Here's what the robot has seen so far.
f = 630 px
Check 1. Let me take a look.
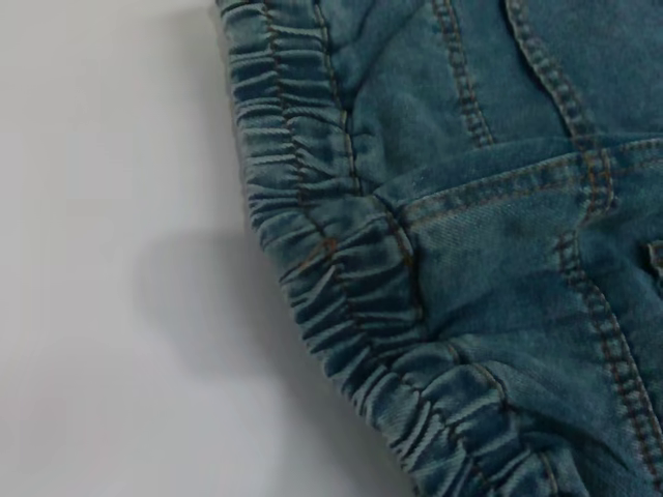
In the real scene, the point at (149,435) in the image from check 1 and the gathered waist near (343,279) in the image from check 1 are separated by 3 inches, point to point.
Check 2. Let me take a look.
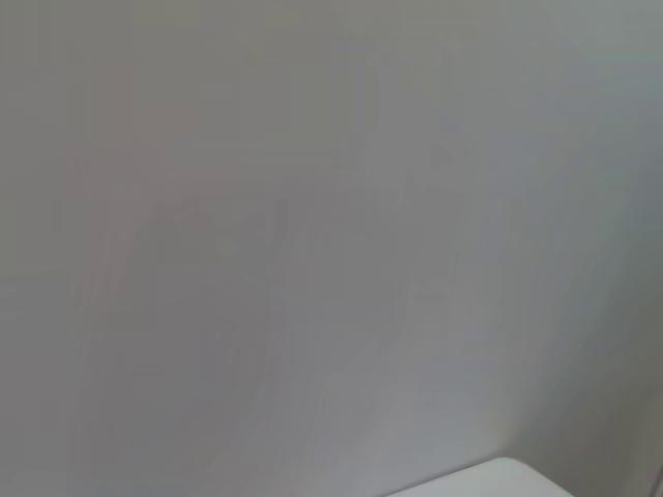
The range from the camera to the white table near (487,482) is 28 inches.
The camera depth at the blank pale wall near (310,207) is 19 inches.
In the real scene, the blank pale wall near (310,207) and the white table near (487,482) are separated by 17 inches, point to point.
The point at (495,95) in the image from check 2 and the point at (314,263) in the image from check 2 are 9 inches apart.
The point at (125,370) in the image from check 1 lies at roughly 8 inches from the camera.
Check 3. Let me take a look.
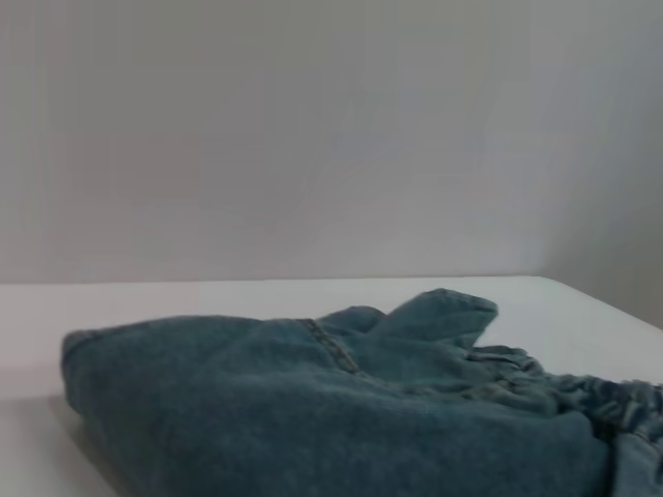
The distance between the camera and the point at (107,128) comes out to 14 inches.
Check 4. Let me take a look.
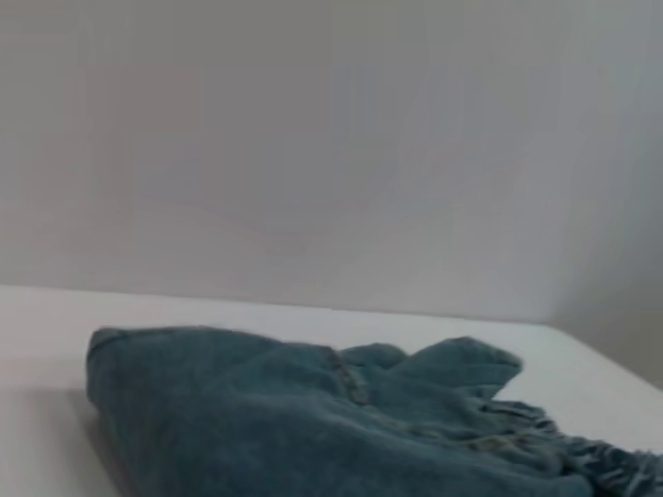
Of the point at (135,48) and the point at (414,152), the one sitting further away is the point at (414,152).
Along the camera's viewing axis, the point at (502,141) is 17 inches out.
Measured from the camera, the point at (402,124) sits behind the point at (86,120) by 3 inches.
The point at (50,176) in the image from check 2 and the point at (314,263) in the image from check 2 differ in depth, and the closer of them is the point at (50,176) in the image from check 2.
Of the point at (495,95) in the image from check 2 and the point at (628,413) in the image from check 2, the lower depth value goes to the point at (495,95) in the image from check 2.
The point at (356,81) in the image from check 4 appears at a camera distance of 14 inches.
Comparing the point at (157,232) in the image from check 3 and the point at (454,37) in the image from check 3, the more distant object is the point at (454,37) in the image from check 3.
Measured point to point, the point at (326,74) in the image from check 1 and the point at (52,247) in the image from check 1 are 5 inches apart.
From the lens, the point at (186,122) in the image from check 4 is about 13 inches away.
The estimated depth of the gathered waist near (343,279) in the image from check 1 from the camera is 9 inches.
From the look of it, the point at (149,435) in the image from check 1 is 8 inches from the camera.
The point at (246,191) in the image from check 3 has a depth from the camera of 17 inches.
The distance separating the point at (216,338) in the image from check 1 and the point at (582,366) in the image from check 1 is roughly 5 inches.
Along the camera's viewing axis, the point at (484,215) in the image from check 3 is 23 inches out.
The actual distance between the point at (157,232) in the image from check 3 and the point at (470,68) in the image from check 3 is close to 11 inches.
